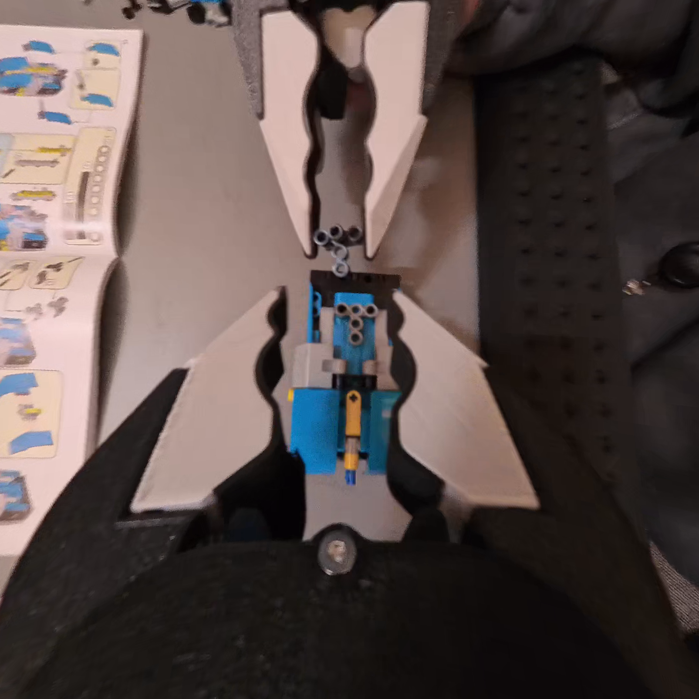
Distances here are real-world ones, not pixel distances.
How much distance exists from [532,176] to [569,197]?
0.030m

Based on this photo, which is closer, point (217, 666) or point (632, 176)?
point (217, 666)

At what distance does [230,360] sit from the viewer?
3.72 inches

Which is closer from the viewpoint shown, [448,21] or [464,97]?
[448,21]

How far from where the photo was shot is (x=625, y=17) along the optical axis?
233 mm

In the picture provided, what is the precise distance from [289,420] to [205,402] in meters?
0.154

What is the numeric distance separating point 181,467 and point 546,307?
24.0 cm

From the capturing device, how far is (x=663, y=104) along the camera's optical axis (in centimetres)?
30.3

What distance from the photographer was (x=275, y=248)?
9.65 inches

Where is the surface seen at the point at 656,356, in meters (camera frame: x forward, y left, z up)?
(0.245, -0.208, -0.003)

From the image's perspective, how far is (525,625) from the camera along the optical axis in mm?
48

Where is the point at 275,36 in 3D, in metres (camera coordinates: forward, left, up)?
(0.138, 0.032, 0.133)

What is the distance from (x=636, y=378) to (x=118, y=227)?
1.238 ft

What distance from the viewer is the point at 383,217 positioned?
0.159 meters

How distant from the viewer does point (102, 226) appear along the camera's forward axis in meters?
0.224

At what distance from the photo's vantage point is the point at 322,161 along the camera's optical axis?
25.4cm

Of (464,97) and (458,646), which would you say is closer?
(458,646)

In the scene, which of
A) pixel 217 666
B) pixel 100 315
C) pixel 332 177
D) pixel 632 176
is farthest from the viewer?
pixel 632 176

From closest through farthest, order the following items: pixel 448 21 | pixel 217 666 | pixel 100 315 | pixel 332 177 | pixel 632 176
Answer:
pixel 217 666 → pixel 448 21 → pixel 100 315 → pixel 332 177 → pixel 632 176

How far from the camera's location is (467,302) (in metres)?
0.253

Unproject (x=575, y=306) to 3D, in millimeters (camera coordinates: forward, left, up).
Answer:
(238, -152, 31)

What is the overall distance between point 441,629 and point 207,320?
0.224m

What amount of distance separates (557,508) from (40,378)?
0.268 metres
